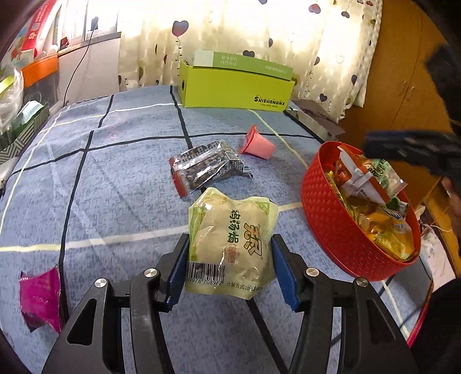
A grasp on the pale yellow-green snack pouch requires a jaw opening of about 2.0 inches.
